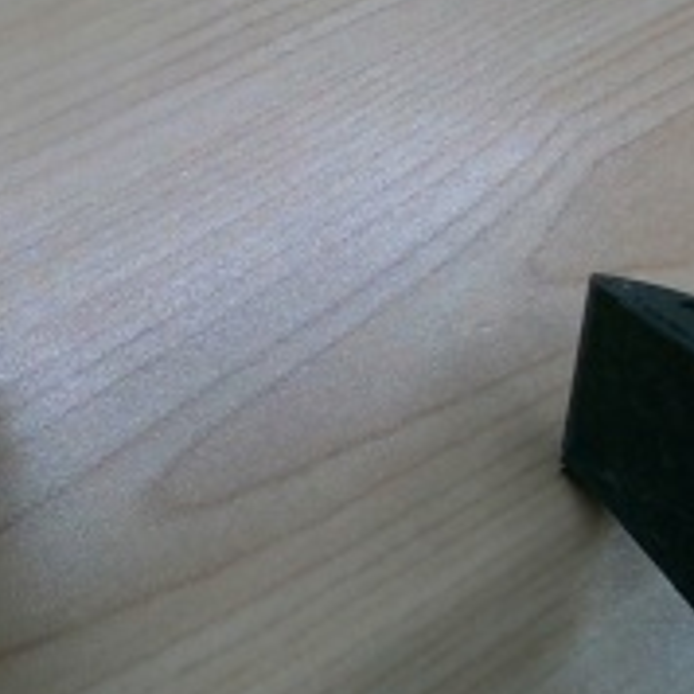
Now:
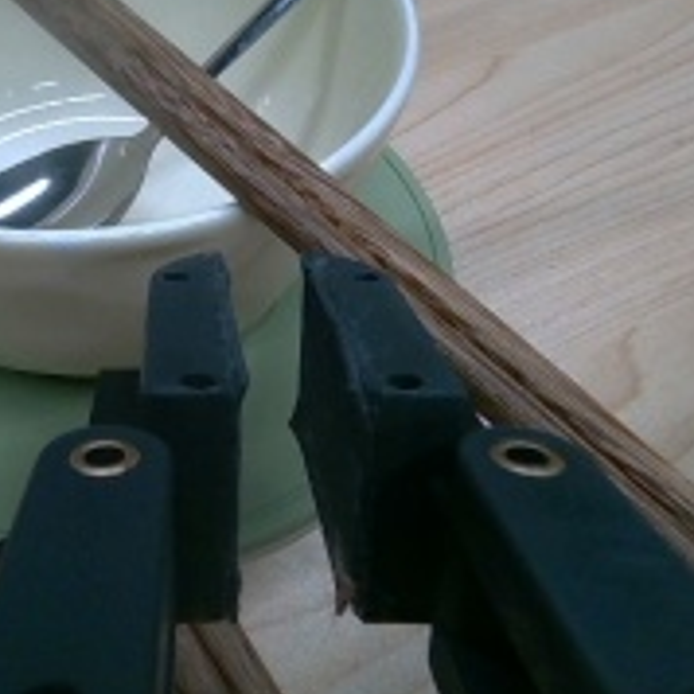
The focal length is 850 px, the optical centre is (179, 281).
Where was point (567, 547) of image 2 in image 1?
on the gripper
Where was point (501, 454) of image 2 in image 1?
on the gripper
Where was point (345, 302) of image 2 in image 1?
on the gripper
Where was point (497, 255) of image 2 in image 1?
out of view
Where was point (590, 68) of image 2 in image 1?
out of view
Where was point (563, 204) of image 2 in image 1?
out of view
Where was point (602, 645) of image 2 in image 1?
on the gripper
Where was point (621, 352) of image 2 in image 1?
out of view
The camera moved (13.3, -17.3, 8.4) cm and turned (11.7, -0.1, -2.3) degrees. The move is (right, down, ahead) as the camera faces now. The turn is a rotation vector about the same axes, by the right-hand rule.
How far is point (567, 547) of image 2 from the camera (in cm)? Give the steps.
In image 1: it moves with the camera, so can't triangulate
Estimated depth ~ 5.1 cm
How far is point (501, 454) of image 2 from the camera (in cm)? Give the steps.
In image 1: it moves with the camera, so can't triangulate
Estimated depth ~ 6.1 cm
